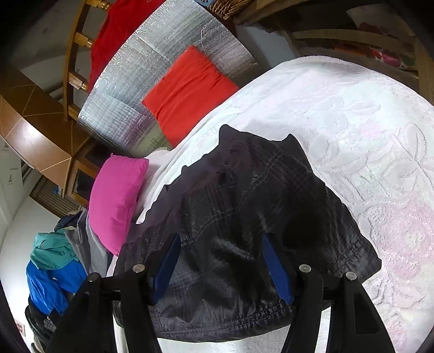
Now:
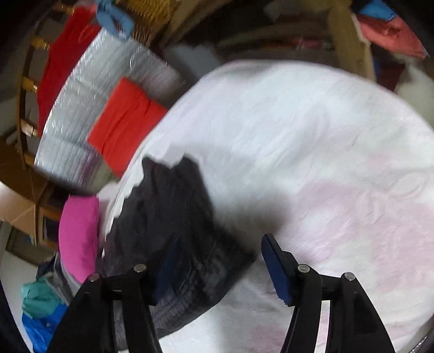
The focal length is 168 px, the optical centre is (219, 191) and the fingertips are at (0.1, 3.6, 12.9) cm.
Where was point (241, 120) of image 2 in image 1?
[343, 117]
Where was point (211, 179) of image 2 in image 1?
[315, 169]
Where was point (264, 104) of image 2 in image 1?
[366, 108]
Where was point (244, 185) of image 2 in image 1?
[353, 187]
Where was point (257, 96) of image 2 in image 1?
[357, 97]
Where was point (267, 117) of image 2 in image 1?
[372, 123]
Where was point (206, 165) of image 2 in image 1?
[308, 152]
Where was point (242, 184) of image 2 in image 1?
[351, 184]
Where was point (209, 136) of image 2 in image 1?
[307, 123]
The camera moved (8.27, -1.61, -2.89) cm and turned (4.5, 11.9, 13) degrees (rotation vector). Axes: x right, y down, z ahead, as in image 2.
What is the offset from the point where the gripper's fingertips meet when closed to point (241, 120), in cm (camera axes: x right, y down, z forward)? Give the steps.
Match in image 1: (343, 117)
Lens distortion: too large to triangulate
Depth by eye: about 25.1 cm
Right of the camera: about 3.5 cm
Down from the camera: about -11.4 cm
Offset = (right, down, depth) - fingertips = (3.5, -11.4, 25.1) - (0.1, 3.6, 12.9) = (3.4, -15.0, 12.2) cm
Between the fingers? no
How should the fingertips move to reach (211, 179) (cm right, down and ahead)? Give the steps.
Match in image 1: (315, 169)
Lens distortion: too large to triangulate
Depth by eye: about 24.3 cm
Right of the camera = (x - centre x) * depth / focal length = (211 - 219) * 24.3 / 168 = -1.2 cm
Down from the camera = (y - centre y) * depth / focal length = (179 - 191) * 24.3 / 168 = -1.7 cm
Offset = (right, down, depth) - fingertips = (-1.2, -1.7, 24.3) - (0.1, 3.6, 12.9) = (-1.3, -5.3, 11.4) cm
Between the fingers? no
